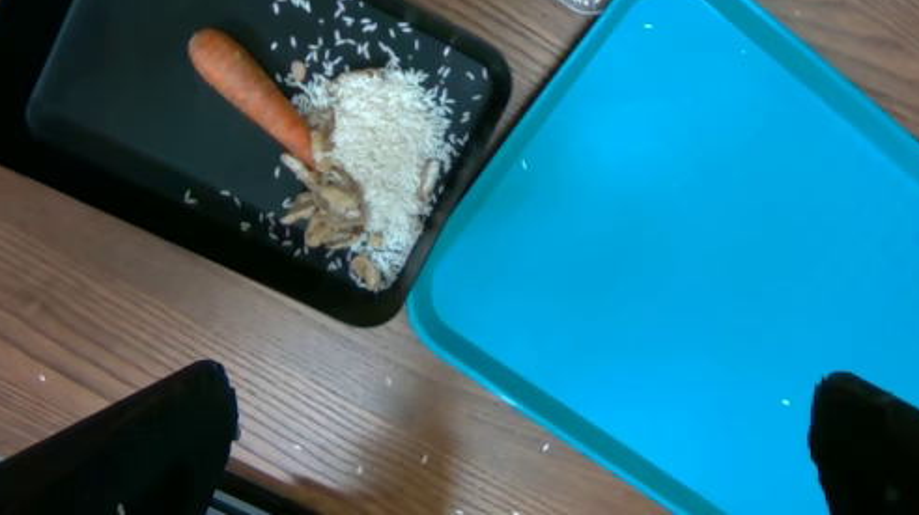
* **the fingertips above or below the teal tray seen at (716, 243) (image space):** below
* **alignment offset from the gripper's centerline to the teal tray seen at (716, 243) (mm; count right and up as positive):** (+130, -147)
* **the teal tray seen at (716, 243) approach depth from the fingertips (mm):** 281
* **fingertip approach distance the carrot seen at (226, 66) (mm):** 267
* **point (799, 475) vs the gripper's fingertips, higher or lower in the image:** lower
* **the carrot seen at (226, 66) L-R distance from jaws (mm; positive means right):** -170
